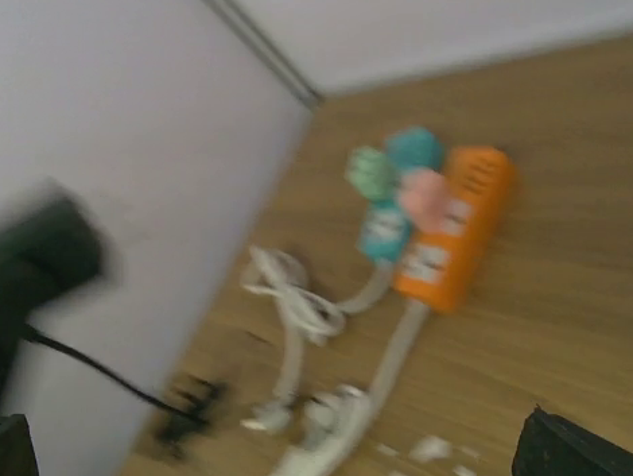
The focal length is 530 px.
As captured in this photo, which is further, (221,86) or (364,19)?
(221,86)

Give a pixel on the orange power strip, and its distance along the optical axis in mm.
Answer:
(454,228), 485 mm

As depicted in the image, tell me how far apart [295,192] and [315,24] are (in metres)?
0.235

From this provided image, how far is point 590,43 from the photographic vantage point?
1.794ft

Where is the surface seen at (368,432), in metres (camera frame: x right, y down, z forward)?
(0.045, 0.171, 0.460)

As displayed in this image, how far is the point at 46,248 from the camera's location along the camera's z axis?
16.4 cm

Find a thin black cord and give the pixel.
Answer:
(97, 367)

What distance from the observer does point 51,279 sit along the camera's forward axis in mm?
166

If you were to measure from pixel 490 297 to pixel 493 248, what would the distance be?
50 millimetres

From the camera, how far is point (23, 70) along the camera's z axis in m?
0.621

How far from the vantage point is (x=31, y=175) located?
633 mm

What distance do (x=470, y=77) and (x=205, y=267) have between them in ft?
1.470

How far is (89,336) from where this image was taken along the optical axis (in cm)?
68.8

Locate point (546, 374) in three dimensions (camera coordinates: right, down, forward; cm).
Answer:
(16.7, 10.0, 39.4)

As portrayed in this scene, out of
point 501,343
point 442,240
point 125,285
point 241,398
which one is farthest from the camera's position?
point 125,285

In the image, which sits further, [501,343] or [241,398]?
[241,398]

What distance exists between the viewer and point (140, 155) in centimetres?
72.2

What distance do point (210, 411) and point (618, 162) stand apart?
48.6 centimetres

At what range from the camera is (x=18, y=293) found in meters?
0.161

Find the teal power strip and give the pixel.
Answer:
[391,190]
